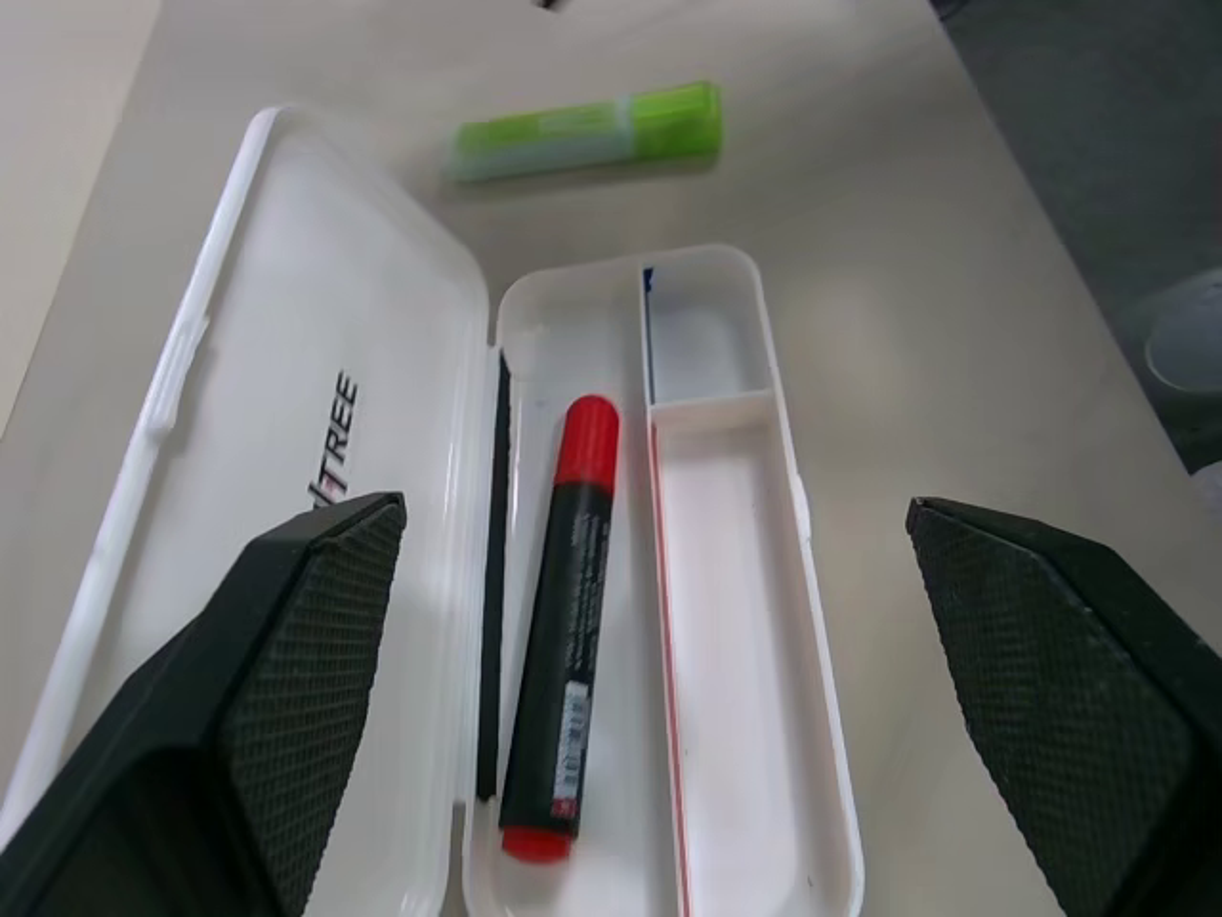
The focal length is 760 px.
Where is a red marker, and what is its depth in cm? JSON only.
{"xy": [558, 730], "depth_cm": 17.6}
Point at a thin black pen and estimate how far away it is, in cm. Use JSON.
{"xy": [499, 575], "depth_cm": 21.2}
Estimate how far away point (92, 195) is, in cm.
38.6
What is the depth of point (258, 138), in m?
0.168
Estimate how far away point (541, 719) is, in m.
0.177
